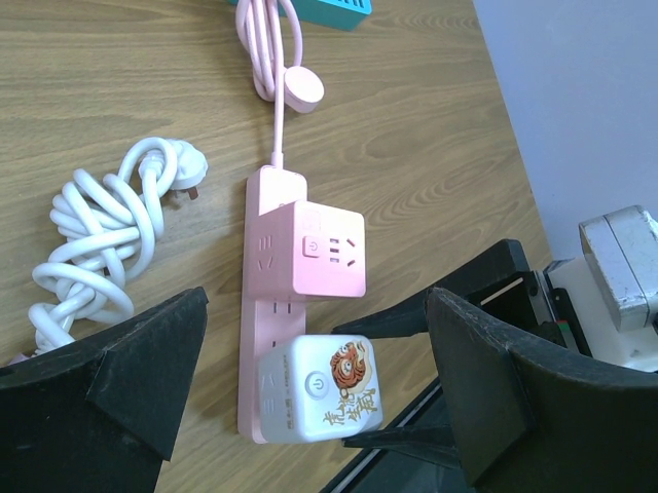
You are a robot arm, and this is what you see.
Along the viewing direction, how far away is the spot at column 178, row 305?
About 0.12 metres.
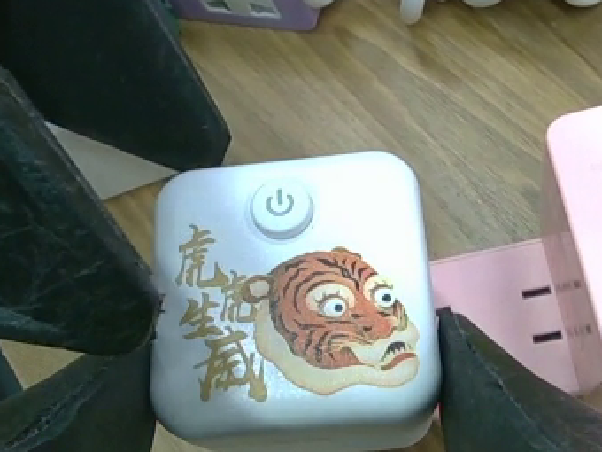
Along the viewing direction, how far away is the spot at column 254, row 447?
About 0.14 metres.
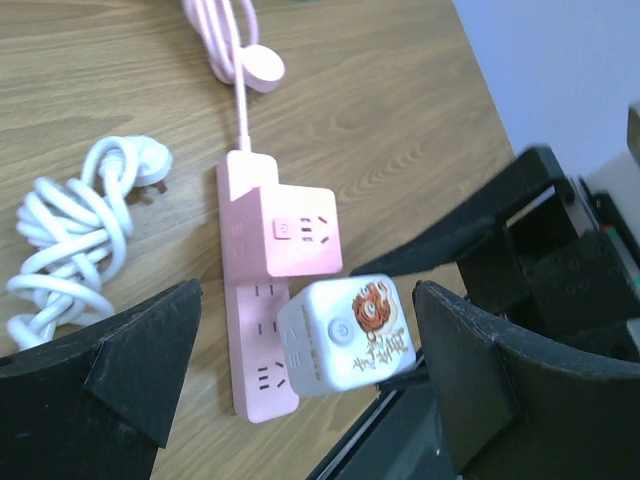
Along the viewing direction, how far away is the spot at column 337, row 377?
About 0.19 metres.
